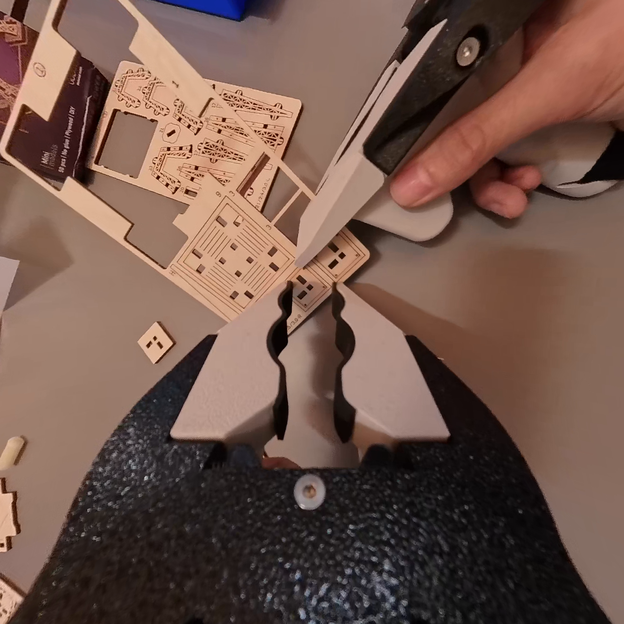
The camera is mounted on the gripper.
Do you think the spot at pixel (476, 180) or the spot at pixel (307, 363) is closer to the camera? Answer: The spot at pixel (476, 180).
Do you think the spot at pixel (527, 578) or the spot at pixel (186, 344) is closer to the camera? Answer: The spot at pixel (527, 578).
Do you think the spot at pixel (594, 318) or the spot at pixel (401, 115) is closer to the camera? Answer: The spot at pixel (401, 115).
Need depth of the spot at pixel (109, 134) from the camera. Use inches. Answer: Around 8.4 inches.
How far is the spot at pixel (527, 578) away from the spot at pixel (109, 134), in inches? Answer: Around 12.7 inches.
